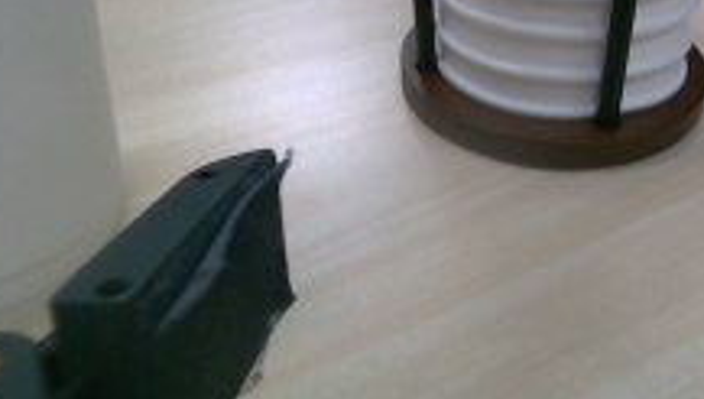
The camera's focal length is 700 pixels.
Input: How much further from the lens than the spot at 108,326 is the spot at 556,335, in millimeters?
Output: 90 mm more distance.
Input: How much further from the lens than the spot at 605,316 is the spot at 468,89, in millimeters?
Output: 51 mm more distance.
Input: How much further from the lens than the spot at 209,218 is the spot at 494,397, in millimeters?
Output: 66 mm more distance.
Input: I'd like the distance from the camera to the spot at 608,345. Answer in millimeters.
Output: I'd estimate 154 mm.
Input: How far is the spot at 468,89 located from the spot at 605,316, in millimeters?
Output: My estimate is 83 mm.
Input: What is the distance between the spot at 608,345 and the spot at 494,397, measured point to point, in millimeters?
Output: About 30 mm apart.
